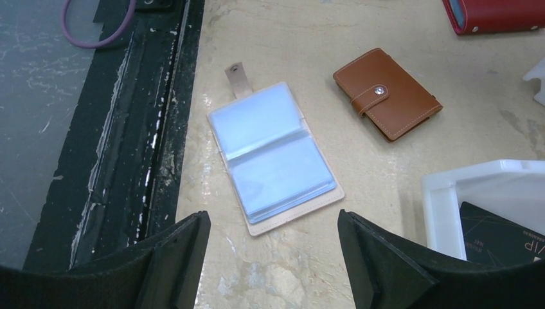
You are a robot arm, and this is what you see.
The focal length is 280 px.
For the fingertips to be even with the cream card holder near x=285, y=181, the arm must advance 10 centimeters.
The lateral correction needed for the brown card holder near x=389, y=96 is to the right.
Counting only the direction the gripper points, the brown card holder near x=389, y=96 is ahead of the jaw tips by 18 centimeters.
